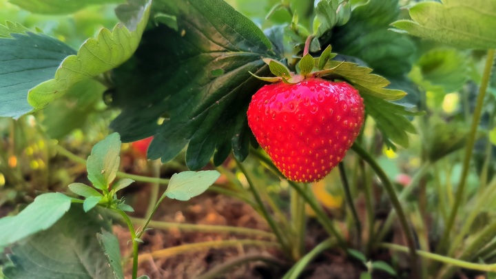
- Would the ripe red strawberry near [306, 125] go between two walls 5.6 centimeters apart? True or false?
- true
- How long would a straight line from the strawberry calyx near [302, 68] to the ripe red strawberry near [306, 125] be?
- 1.8 centimeters
